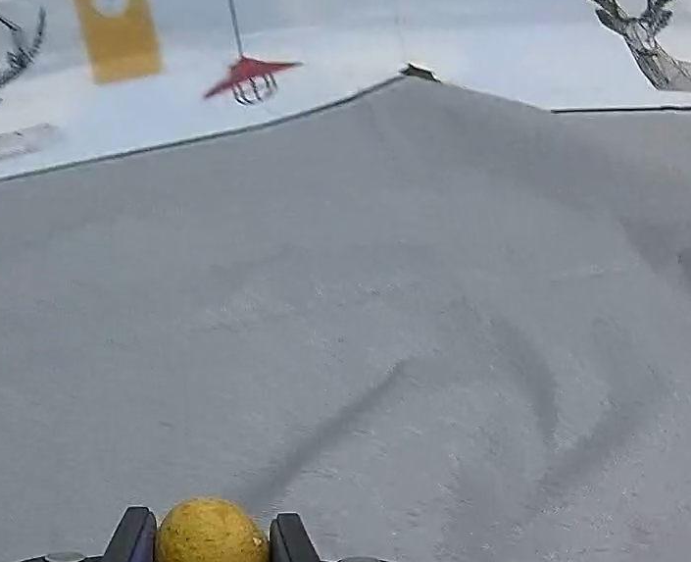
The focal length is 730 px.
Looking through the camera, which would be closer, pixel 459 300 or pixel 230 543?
pixel 230 543

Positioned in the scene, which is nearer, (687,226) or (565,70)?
(687,226)

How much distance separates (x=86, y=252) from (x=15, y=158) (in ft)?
0.523

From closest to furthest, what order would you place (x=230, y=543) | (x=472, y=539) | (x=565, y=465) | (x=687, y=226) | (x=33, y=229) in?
(x=230, y=543) < (x=472, y=539) < (x=565, y=465) < (x=687, y=226) < (x=33, y=229)

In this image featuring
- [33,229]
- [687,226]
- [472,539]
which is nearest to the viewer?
[472,539]

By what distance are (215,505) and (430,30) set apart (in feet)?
1.810

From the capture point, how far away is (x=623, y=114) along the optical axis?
530 mm

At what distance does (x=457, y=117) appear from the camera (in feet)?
1.561

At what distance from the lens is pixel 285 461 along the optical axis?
278 millimetres

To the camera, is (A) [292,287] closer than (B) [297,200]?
Yes

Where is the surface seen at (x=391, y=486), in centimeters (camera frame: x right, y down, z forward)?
(1.8, 7.5, 26.3)

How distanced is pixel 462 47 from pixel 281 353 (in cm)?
38.5

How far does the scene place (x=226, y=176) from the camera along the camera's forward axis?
1.498ft

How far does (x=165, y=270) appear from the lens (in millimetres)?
382

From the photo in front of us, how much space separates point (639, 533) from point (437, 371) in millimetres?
112

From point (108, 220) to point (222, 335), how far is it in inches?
5.27

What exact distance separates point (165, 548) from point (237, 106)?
441 millimetres

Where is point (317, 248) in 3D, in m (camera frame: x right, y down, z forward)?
(-0.015, -0.017, 0.392)

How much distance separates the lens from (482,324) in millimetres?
341

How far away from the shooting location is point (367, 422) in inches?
11.50

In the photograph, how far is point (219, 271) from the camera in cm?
38.0

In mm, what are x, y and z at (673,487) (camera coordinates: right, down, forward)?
(131, 76, 259)

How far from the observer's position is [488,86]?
22.49 inches
